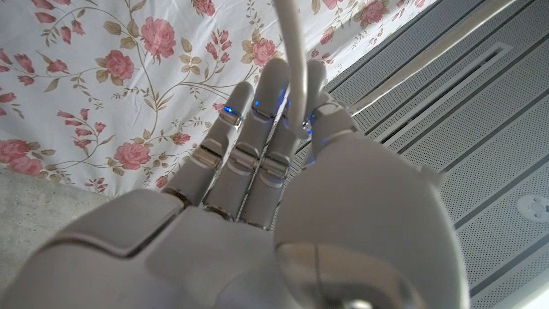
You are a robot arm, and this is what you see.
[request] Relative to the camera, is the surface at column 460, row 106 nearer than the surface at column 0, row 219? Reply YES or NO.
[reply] NO
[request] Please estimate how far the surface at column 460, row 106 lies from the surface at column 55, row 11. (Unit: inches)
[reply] 65.0
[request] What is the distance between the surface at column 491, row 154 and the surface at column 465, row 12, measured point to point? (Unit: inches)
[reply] 36.9
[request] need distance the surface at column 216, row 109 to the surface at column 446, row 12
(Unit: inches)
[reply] 71.2
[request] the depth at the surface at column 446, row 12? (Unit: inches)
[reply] 63.1
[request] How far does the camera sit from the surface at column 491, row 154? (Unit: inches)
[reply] 45.2
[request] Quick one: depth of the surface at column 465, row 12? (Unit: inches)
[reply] 61.3
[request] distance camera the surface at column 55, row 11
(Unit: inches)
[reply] 12.9
